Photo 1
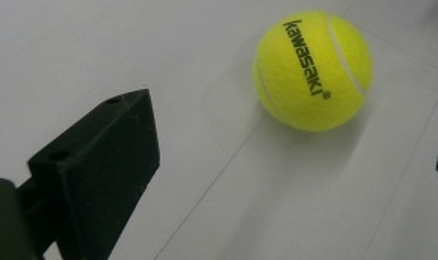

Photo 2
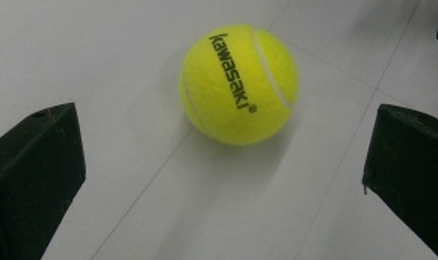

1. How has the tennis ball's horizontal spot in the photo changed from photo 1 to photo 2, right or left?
left
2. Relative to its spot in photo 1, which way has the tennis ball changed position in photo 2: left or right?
left
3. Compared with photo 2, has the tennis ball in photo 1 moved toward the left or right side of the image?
right
